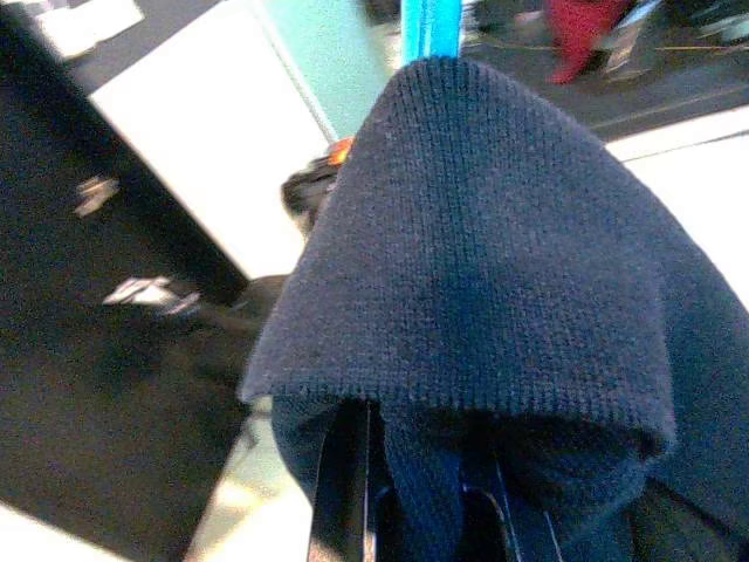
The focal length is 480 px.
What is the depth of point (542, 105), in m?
0.07
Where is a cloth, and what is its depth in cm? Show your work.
Position in the image: (489, 268)
Edge pixels: (317, 224), (664, 455)
Apparent size = √((664 - 317)² + (455 - 224)²) = 417 px
True size ≈ 6.0 cm
Depth = focal length · true size / apparent size = 480 · 6.0 / 417 = 6.9 cm
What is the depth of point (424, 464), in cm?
6.6
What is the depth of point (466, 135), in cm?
6.9
